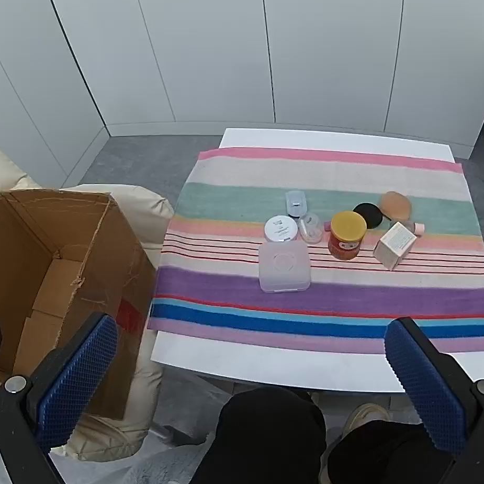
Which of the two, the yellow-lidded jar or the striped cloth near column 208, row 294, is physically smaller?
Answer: yellow-lidded jar
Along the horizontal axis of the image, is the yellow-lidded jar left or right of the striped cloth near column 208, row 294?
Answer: right
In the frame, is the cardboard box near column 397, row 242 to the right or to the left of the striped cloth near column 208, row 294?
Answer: right
